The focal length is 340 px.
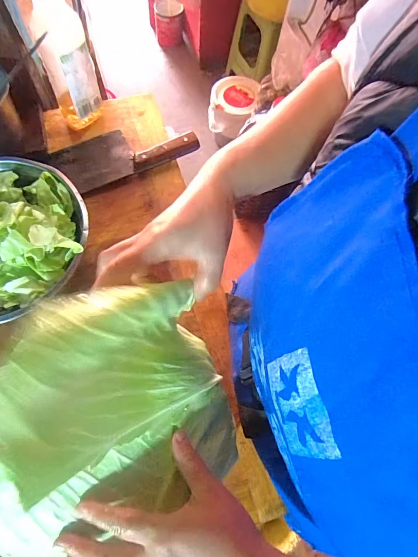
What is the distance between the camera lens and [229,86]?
1.46m

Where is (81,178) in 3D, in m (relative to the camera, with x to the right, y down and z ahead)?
(-0.204, -0.157, 0.528)

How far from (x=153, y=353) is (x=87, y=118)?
1.483 ft

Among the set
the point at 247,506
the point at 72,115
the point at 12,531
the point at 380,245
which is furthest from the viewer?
the point at 72,115

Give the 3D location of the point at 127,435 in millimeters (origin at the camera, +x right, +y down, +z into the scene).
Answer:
(-73, 139, 291)

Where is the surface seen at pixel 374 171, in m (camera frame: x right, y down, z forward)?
(0.085, -0.056, 0.180)

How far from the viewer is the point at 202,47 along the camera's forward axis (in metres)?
1.72

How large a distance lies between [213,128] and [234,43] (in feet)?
1.47

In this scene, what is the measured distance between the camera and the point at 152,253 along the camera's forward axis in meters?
0.29

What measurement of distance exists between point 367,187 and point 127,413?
0.26m

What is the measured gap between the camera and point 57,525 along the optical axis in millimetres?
288

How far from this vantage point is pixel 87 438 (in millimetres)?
267

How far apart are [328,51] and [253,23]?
71.7cm

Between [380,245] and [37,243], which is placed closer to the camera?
[380,245]

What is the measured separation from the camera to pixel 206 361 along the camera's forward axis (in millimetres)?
359

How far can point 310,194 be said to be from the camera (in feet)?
0.72

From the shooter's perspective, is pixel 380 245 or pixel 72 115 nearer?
pixel 380 245

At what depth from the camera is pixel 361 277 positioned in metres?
0.17

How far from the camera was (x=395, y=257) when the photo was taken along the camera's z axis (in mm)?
160

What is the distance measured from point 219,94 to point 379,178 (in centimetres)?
147.4

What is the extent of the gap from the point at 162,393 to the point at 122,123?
19.10 inches

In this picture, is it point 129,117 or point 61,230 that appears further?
point 129,117

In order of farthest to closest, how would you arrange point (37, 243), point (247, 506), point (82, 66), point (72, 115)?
point (72, 115)
point (82, 66)
point (37, 243)
point (247, 506)
